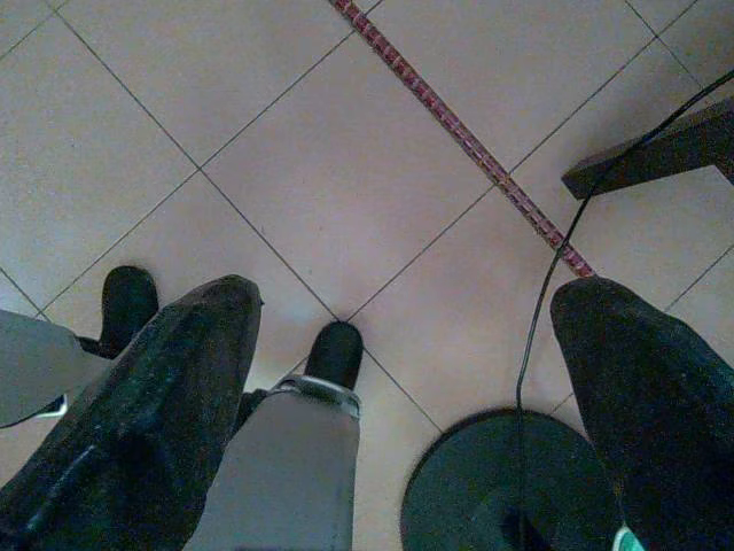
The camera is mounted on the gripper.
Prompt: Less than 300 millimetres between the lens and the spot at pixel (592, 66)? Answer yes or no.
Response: no

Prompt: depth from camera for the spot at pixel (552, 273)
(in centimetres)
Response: 64.5 centimetres

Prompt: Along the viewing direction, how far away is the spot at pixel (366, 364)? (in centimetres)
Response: 65.0 centimetres

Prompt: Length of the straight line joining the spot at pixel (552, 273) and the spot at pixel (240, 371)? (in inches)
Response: 24.5 inches

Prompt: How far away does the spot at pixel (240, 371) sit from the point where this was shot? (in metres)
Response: 0.092 metres

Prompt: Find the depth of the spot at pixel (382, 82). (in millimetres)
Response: 641 millimetres

